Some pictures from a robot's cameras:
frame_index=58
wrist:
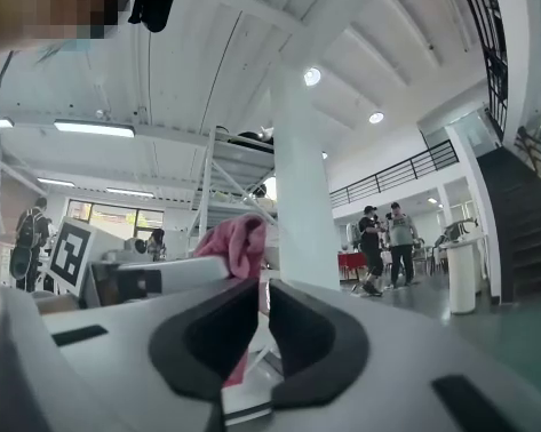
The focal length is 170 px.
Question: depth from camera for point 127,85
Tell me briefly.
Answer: The range from the camera to point 127,85 is 1.25 meters.

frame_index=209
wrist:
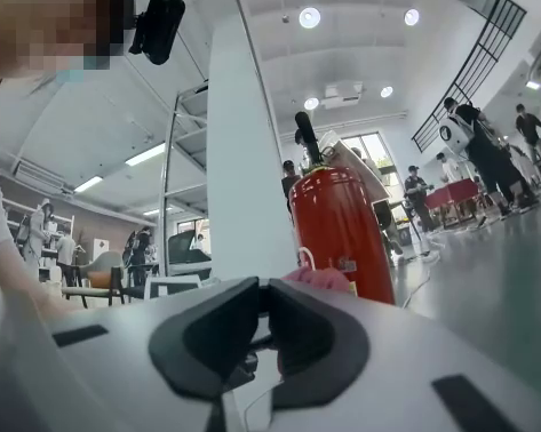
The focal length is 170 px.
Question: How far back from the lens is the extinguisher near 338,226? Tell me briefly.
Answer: The camera sees the extinguisher near 338,226 at a depth of 0.21 meters.

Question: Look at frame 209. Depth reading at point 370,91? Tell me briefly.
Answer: From where the picture was taken, point 370,91 is about 4.84 meters away.

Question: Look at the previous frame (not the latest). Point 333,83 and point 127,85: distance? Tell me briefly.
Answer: The real-world distance between point 333,83 and point 127,85 is approximately 5.35 meters.

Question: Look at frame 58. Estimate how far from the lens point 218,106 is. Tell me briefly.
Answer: From the lens, point 218,106 is about 1.81 meters away.

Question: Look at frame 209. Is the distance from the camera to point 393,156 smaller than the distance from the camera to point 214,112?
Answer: no

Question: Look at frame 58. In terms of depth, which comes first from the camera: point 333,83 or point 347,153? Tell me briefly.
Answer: Comparing point 333,83 with point 347,153, the nearer to the camera is point 333,83.

